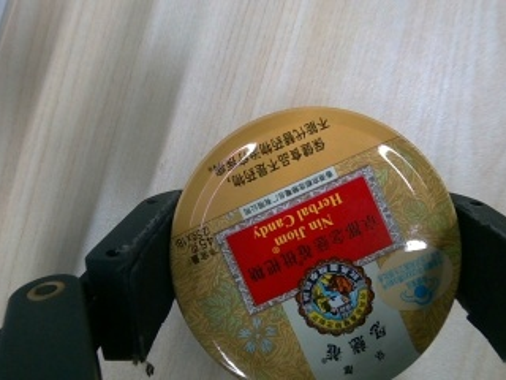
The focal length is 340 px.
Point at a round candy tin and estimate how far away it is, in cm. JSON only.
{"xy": [317, 238], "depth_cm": 8.3}
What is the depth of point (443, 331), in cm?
10.6
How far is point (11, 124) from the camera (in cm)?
10.5
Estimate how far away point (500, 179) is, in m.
0.109
